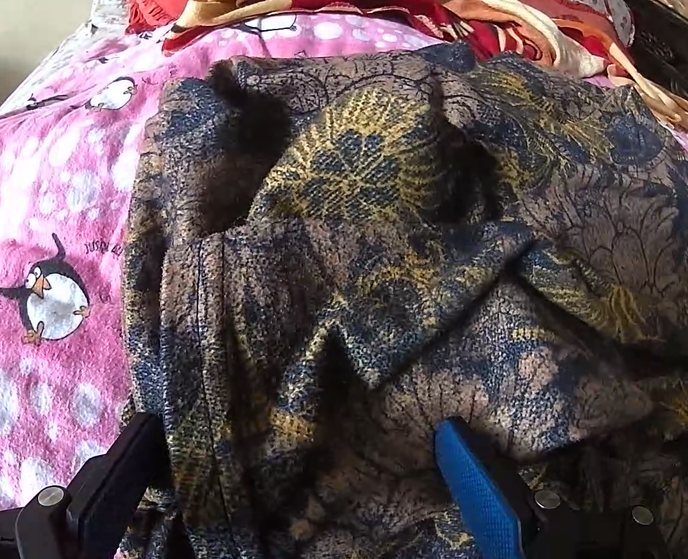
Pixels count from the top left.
Euclidean the pink penguin blanket at [15, 304]–the surface at [567, 60] (cm)	42.8
depth order the pink penguin blanket at [15, 304] vs the surface at [567, 60] - farther	surface at [567, 60]
closer to viewer the surface at [389, 28] vs the surface at [139, 300]	surface at [139, 300]
the surface at [389, 28]–the surface at [139, 300] distance (cm)	24.7
measured depth of the surface at [321, 103] (cm)	15.0
viewer distance to the surface at [446, 296] (cm)	11.3
the surface at [438, 406] depth estimate (cm)	10.7
